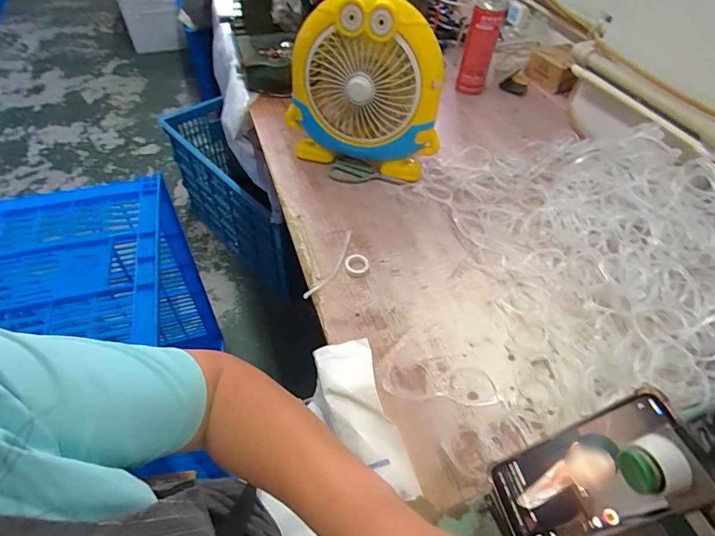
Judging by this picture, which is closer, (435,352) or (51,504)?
(51,504)

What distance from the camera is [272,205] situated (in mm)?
1109

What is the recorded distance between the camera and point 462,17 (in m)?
1.31

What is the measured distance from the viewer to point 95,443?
25.3 centimetres

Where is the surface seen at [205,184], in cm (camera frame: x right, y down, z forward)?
(-53.0, -29.2, 144.9)

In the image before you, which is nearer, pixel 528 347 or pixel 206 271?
pixel 528 347

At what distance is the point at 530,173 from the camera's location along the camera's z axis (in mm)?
716

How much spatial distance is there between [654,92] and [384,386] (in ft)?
2.49

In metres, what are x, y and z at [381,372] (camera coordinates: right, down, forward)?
(0.028, 0.126, 0.503)

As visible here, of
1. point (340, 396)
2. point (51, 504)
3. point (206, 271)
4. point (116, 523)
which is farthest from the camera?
point (206, 271)

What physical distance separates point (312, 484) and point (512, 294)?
0.41 metres

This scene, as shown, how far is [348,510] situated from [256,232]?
44.94 inches

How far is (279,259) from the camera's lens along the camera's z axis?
134.0 centimetres

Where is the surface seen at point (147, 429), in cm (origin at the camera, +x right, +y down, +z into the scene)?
(-14.0, 10.8, 27.9)

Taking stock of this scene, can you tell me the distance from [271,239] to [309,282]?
0.71 m

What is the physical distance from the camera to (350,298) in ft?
1.90

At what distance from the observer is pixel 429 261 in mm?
636

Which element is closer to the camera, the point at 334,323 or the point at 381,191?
the point at 334,323

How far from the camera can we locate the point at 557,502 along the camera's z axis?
0.35m

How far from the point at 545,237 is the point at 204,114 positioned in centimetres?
134.8

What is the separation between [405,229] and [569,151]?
0.31m

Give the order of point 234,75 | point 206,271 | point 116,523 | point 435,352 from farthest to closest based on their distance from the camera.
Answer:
1. point 206,271
2. point 234,75
3. point 435,352
4. point 116,523

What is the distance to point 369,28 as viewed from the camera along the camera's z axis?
58.7 cm
